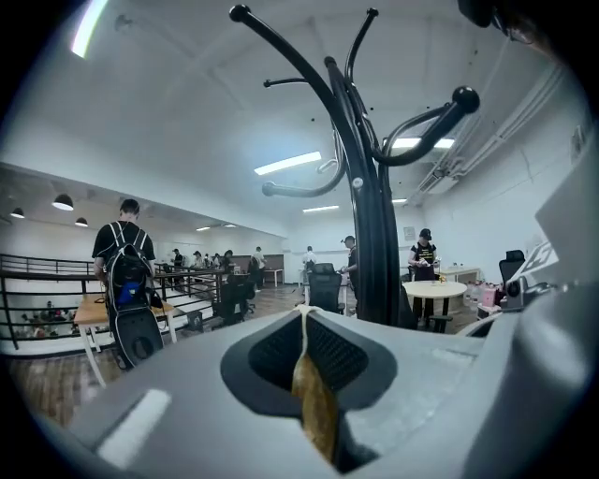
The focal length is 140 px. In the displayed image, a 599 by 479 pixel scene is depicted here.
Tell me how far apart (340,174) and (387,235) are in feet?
0.286

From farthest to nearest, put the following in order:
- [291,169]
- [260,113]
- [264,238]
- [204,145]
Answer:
[264,238] → [291,169] → [204,145] → [260,113]

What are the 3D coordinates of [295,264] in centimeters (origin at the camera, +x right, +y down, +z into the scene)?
(-19.6, 92.9, 558.4)

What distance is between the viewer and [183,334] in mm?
1574

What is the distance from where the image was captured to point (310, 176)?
343.2 cm

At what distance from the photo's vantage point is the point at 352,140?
0.129m

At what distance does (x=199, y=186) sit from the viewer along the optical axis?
7.687 feet

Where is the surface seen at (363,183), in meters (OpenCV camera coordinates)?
(0.063, -0.057, 0.128)

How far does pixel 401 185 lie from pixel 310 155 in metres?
3.415

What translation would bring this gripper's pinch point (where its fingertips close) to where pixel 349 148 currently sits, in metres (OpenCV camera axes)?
(0.045, -0.154, 0.021)

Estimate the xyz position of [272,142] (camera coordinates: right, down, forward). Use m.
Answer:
(-0.545, -1.970, 2.447)

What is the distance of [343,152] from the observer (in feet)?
0.497

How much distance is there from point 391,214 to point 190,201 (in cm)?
301.4

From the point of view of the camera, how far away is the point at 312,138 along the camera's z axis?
240.9cm

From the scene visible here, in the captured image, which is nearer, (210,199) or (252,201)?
(210,199)

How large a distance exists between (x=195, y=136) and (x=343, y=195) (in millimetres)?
4288

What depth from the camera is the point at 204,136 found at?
1982 millimetres

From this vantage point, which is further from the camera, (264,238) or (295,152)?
(264,238)

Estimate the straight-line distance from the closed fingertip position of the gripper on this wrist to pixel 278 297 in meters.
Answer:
4.266

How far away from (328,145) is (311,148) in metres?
0.355

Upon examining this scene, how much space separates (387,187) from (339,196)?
4756 mm

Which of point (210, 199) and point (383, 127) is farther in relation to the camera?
point (210, 199)

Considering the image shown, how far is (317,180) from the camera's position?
3.587 metres

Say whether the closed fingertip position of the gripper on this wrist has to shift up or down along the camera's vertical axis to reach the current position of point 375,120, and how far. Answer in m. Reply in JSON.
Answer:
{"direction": "up", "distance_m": 1.993}

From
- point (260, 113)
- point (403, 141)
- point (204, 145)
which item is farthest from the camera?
point (204, 145)

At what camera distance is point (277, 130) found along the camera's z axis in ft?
7.192

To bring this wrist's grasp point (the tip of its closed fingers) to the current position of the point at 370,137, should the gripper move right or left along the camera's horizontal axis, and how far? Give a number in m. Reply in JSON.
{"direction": "right", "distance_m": 0.074}
